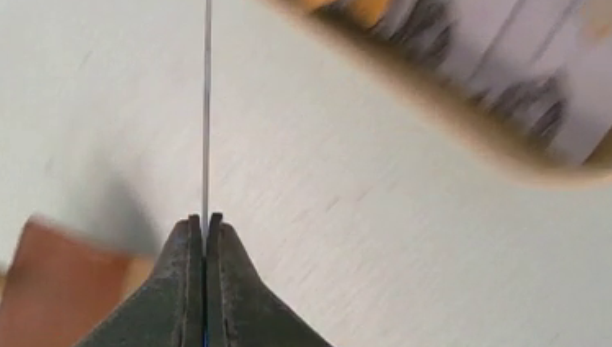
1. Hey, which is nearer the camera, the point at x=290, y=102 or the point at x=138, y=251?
The point at x=290, y=102
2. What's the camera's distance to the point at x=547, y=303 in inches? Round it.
11 in
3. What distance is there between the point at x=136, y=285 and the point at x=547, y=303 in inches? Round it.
8 in
